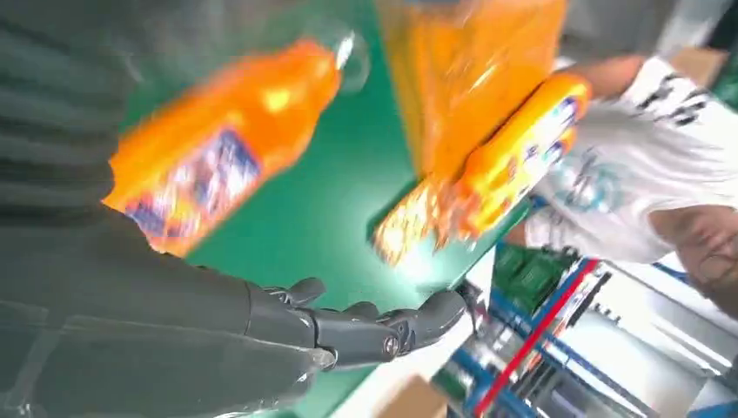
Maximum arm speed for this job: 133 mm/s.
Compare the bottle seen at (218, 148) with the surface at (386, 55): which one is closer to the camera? the bottle seen at (218, 148)
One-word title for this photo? Workbench
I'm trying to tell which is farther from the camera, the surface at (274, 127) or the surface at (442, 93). the surface at (442, 93)
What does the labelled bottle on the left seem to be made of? It seems to be made of plastic.
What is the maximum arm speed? 133 mm/s
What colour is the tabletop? The tabletop is green.
